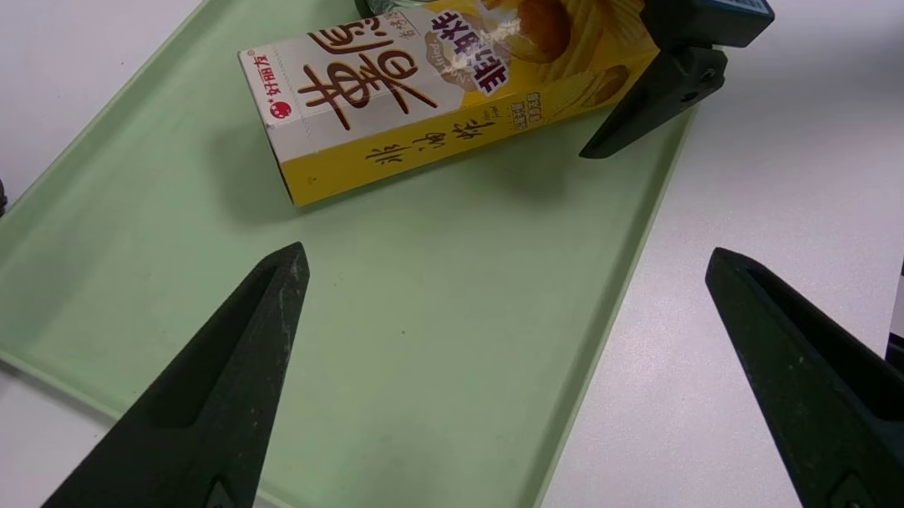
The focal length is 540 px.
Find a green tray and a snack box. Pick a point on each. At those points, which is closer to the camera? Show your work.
Green tray: at (474, 254), depth ≈ 26.9 cm
Snack box: at (403, 87), depth ≈ 22.8 cm
Comparison: 22.8 < 26.9
Closer to the camera: snack box
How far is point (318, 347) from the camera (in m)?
0.245
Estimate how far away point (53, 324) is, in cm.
23.5
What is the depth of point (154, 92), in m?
0.278
